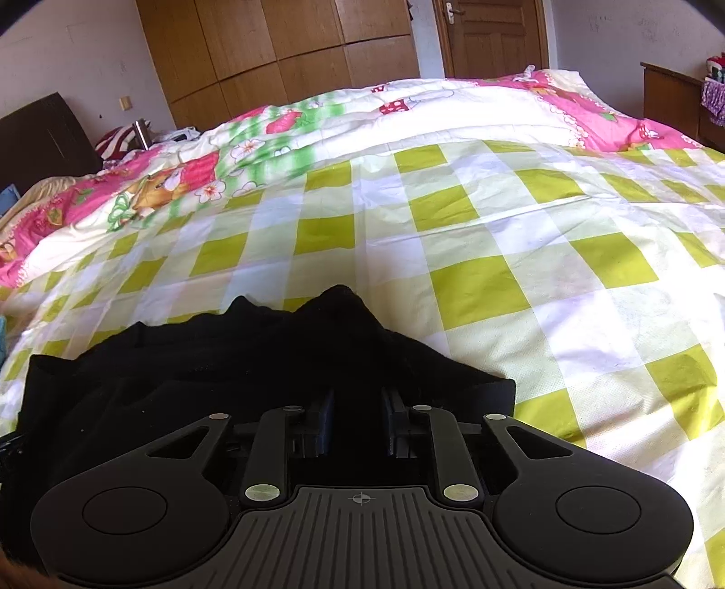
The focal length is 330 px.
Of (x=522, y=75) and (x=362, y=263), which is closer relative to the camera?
(x=362, y=263)

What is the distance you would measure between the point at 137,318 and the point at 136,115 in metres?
1.992

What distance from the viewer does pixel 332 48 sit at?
152.5 centimetres

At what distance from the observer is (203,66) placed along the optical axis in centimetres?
153.6

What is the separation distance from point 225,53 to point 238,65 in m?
0.129

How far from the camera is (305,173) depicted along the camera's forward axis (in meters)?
0.386

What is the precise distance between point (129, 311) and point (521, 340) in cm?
32.9

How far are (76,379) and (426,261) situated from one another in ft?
0.912

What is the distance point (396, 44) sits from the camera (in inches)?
59.66

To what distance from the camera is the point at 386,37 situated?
4.858ft

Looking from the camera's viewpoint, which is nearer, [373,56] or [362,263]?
[362,263]

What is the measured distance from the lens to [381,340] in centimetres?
14.1

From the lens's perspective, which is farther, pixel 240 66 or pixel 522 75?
pixel 240 66

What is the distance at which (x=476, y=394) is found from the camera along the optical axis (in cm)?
12.1

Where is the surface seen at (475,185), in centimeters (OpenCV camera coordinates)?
(10.4, -11.6, 28.5)

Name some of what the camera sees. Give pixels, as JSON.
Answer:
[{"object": "dresser", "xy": [671, 100]}]

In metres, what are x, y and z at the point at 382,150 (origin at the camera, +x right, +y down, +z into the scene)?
(0.023, -0.195, 0.379)

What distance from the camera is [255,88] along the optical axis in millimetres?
1683
